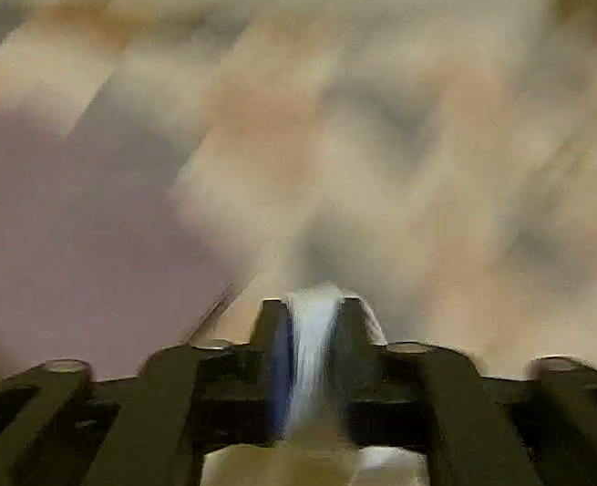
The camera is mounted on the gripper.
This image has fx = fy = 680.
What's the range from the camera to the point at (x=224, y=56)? roughly 77.0 centimeters
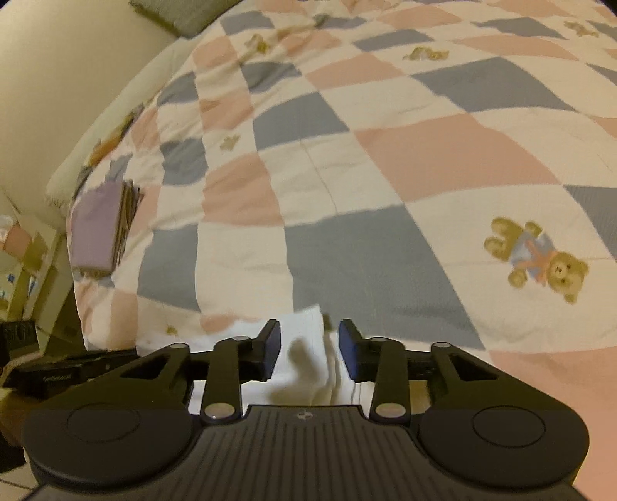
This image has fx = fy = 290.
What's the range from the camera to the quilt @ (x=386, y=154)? roughly 26.9 centimeters
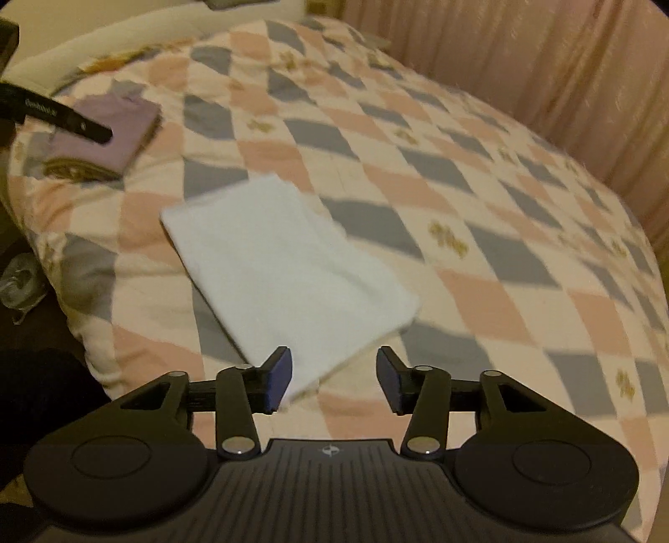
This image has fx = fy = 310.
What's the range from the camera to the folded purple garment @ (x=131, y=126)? roughly 46.2 centimeters
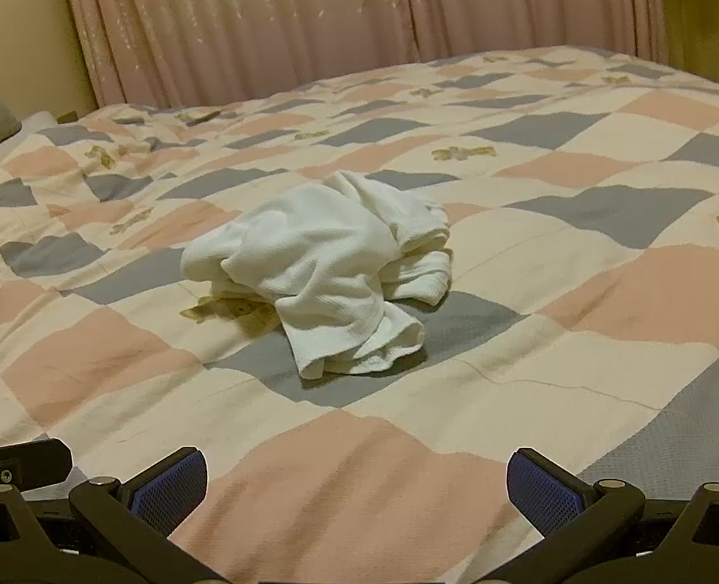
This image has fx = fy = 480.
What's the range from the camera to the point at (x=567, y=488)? roughly 9.2 centimeters
